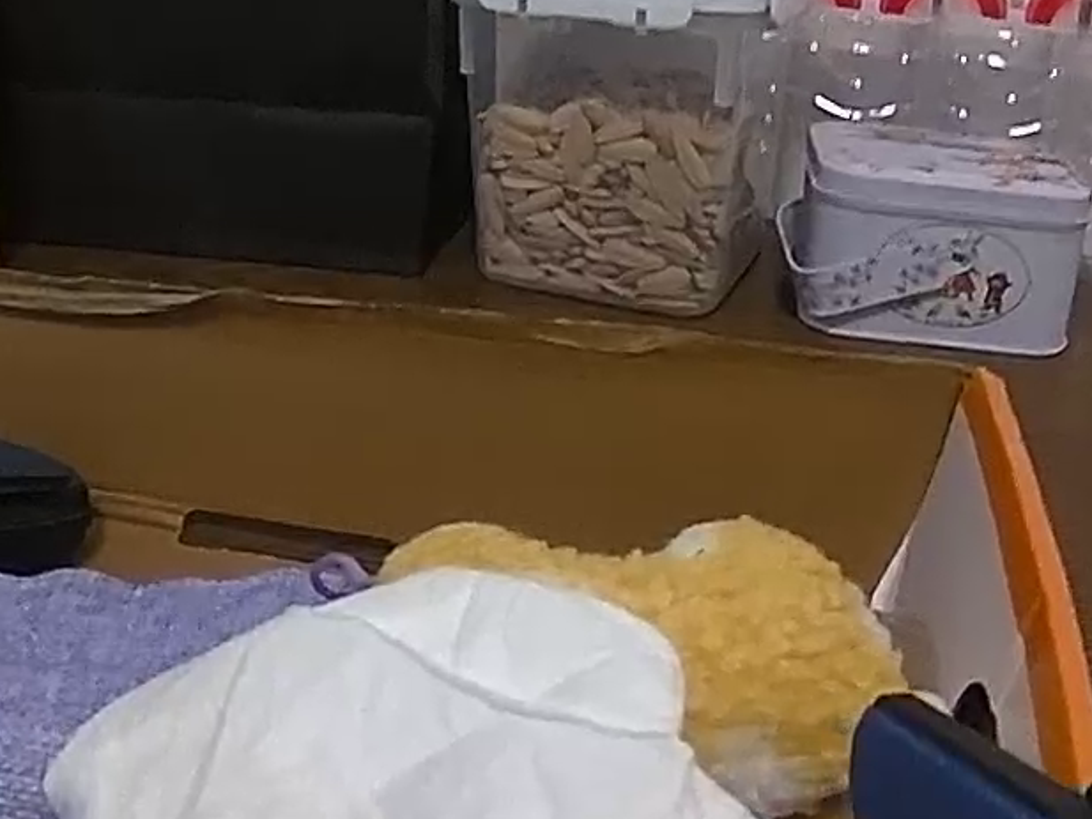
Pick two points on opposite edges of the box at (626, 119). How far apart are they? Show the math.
Physical size ~ 11.3 cm
Endpoints: (469, 99), (777, 139)
Size in pixels = sqrt((777 - 469)**2 + (139 - 99)**2) = 311 px
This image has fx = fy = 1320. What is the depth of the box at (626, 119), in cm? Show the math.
Distance = focal length * physical size / size in pixels = 1320 * 11.3 / 311 = 48.0 cm
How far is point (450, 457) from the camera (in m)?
0.316
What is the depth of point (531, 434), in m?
0.307
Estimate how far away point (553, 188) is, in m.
0.476
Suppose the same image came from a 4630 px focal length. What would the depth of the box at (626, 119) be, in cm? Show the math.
Distance = focal length * physical size / size in pixels = 4630 * 11.3 / 311 = 168.2 cm
